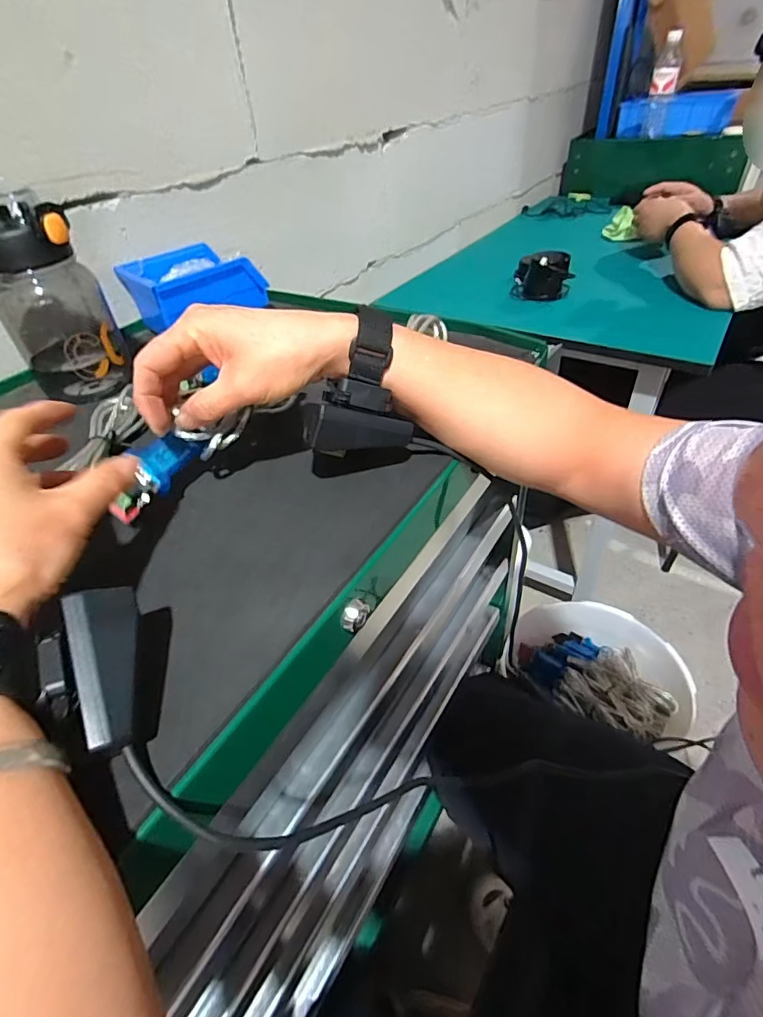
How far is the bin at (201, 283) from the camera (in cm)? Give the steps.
Opposite edges: (132, 302), (258, 270)
Actual span: about 15.6 cm
Span in pixels = sqrt((258 - 132)^2 + (302 - 270)^2) = 130 px
Focal length: about 490 px
Distance from the camera = focal length * actual span / span in pixels = 490 * 15.6 / 130 = 58.8 cm
